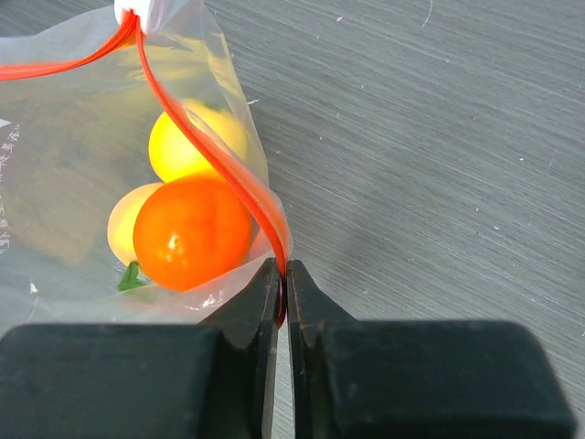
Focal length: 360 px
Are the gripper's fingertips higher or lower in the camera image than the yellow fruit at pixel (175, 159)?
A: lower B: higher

A: lower

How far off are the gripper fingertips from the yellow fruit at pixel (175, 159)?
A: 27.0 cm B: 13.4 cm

B: 13.4 cm

